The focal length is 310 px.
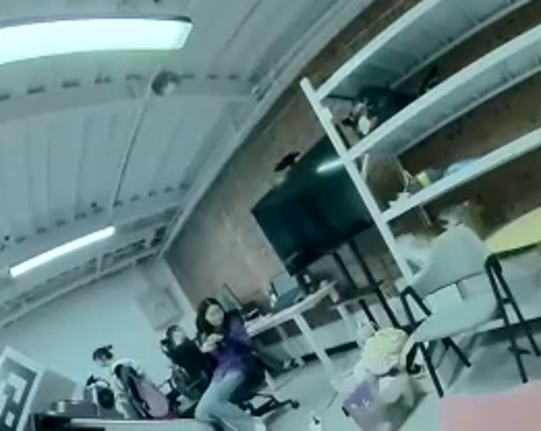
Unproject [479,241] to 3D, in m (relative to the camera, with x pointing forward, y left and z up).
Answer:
(1.224, -0.936, -0.078)

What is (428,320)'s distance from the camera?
1304mm

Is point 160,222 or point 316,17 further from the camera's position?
point 160,222

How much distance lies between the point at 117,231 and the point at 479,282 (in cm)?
455.4

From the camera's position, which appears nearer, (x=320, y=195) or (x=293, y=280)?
(x=320, y=195)

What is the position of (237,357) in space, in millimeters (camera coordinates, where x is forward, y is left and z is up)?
(2369, 308, -1064)

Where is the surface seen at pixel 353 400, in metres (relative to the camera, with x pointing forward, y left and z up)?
(1.388, -0.368, -0.940)

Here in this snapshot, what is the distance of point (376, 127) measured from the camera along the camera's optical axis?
1.69m

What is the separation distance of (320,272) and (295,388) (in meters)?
1.19

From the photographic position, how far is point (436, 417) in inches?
43.37

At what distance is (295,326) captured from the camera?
11.726 feet

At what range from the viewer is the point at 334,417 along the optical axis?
177.7 cm

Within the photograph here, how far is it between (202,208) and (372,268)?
2.60 m

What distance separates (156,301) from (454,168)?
5.05 metres

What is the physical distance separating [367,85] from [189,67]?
1.57 meters

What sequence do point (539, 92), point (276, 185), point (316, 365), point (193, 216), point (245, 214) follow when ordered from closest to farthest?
point (539, 92) → point (276, 185) → point (316, 365) → point (245, 214) → point (193, 216)

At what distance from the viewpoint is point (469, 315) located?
1.06 metres

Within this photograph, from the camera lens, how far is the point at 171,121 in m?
3.28

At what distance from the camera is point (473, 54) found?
67.37 inches

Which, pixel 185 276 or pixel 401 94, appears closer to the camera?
pixel 401 94

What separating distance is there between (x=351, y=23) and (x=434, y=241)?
1.83m

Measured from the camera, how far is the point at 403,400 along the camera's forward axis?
1.30 meters

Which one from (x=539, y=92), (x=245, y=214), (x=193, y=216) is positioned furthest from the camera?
(x=193, y=216)
